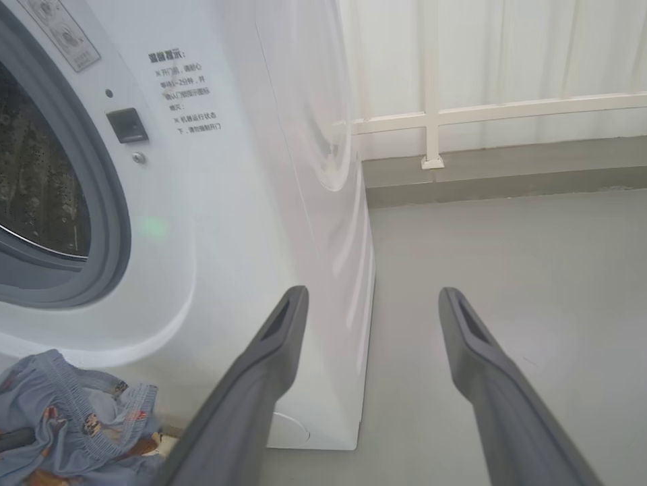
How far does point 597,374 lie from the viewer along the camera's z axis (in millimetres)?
452

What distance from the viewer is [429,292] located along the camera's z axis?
0.702 metres

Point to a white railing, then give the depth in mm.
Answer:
(540,104), 941 mm

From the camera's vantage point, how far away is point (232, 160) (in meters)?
0.226

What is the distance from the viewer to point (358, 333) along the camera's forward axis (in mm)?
509

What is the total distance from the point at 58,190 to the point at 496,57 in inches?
42.64

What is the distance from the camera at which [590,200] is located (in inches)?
33.95

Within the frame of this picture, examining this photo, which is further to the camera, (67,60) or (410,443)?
(410,443)

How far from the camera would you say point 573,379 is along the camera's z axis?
17.99 inches

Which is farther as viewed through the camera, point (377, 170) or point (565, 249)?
point (377, 170)

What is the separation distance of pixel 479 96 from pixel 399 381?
2.981 feet

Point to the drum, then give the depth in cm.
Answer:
(0, 155), 44.9 cm

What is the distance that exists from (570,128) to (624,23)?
30.8cm

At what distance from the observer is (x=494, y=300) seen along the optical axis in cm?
63.8

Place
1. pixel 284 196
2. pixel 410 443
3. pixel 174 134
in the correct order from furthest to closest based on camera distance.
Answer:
pixel 410 443, pixel 284 196, pixel 174 134

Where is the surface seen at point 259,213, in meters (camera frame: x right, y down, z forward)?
(-0.044, -0.020, 0.244)

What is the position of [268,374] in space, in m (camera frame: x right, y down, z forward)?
(-0.013, 0.031, 0.077)

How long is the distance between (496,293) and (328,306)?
0.473m

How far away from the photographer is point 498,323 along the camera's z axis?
22.99 inches
